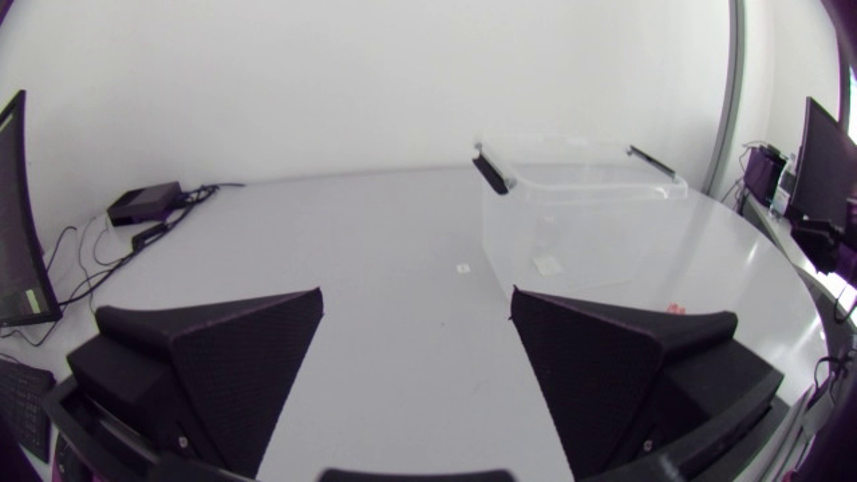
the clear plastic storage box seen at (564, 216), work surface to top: 17.9 centimetres
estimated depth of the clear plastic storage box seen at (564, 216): 28.8 centimetres
